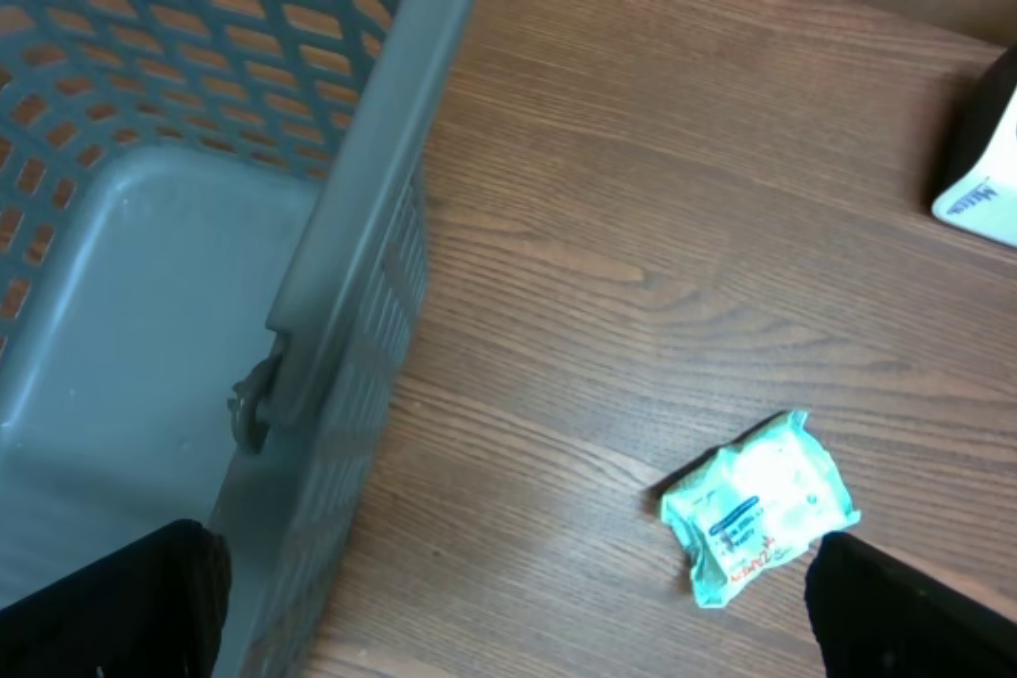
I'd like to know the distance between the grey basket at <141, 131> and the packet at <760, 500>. ~0.446 m.
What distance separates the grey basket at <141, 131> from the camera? ~0.386 m.
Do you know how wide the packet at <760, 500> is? ~0.103 m.
